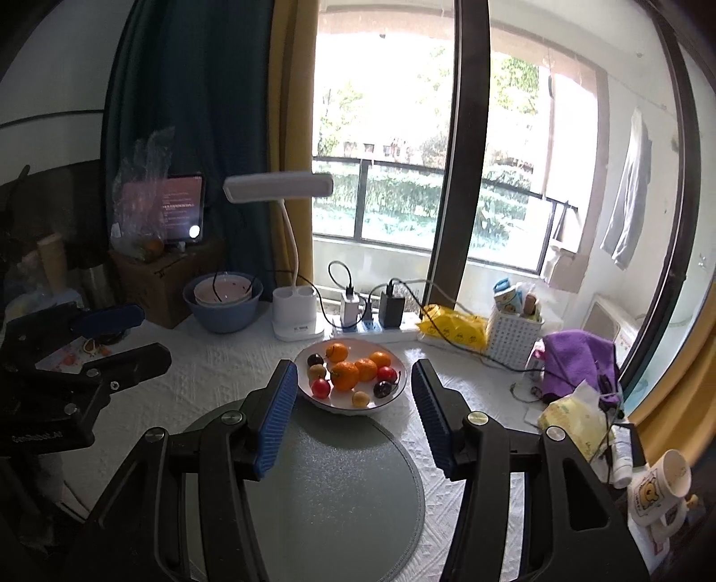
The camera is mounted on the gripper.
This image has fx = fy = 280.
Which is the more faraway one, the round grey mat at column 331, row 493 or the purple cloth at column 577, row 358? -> the purple cloth
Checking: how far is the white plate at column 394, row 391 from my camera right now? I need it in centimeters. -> approximately 39.3 centimeters
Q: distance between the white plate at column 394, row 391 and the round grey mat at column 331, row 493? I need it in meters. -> approximately 0.183 meters
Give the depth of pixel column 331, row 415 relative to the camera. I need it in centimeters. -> approximately 36.2 centimeters
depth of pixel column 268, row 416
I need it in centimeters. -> approximately 7.9 centimeters
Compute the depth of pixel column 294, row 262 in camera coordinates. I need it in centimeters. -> approximately 51.5 centimeters
